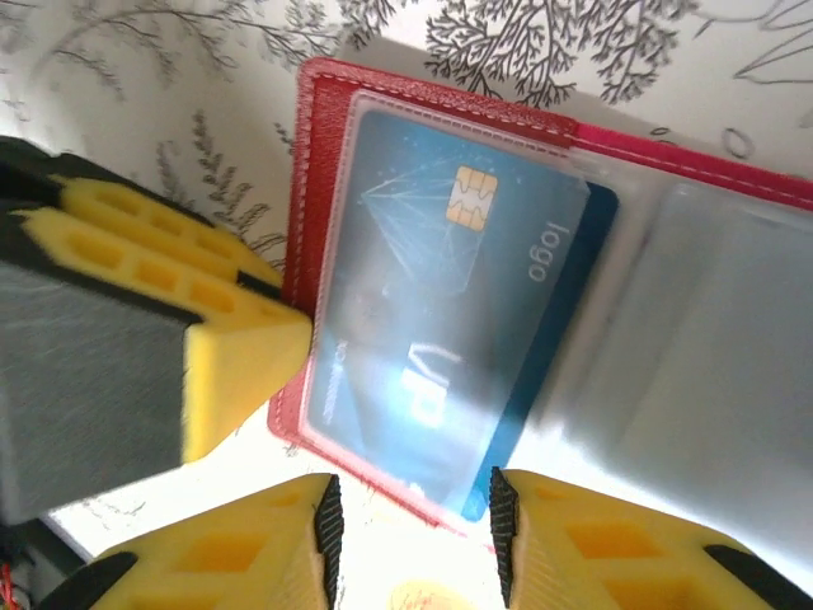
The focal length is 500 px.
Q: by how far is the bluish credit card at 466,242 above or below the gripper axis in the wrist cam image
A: Up by 41 millimetres.
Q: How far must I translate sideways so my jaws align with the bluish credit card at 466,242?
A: Right by 10 millimetres.
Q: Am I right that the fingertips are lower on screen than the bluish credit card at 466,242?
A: Yes.
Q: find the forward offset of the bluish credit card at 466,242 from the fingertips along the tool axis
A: 26 millimetres.
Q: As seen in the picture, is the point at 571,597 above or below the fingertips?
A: Below.
